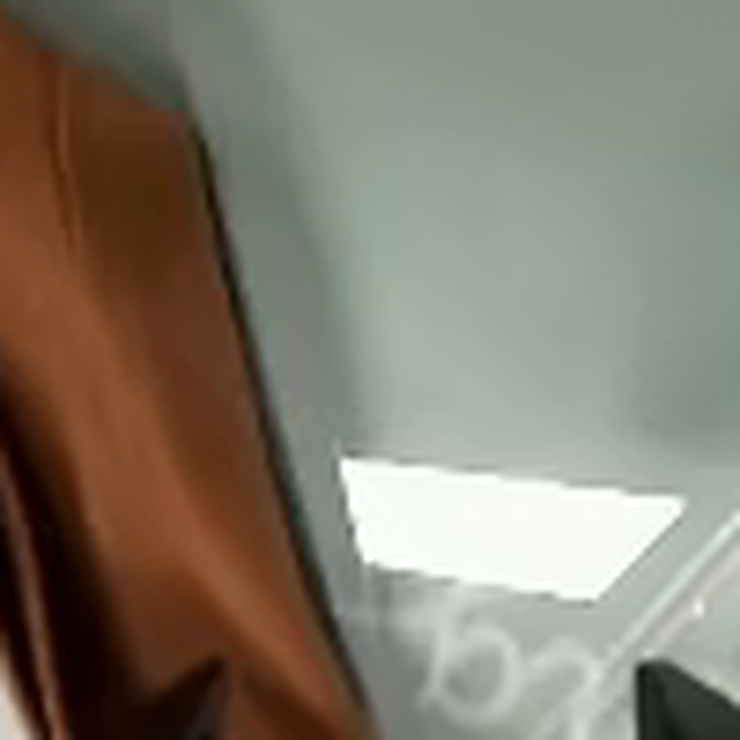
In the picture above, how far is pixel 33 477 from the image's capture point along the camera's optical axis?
0.249m

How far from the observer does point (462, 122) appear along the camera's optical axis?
0.185 meters

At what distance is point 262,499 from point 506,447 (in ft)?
0.133

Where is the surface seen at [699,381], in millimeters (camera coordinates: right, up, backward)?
(35, -1, -181)

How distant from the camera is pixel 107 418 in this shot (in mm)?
233

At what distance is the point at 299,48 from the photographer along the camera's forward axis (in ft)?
0.636

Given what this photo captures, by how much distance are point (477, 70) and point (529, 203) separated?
0.051ft

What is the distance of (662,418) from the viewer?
0.187 meters

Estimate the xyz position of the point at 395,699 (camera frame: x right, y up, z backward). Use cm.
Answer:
(0.4, -4.7, -23.9)

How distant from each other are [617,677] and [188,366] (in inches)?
2.68

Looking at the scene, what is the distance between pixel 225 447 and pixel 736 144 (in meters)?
0.089

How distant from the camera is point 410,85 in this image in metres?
0.186

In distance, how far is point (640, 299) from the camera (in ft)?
0.594

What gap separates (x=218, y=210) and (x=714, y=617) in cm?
7.9

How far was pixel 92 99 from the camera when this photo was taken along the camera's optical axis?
0.213 m

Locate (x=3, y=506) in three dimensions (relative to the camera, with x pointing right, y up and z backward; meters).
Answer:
(-0.054, -0.020, -0.251)

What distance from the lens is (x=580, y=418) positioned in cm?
19.4
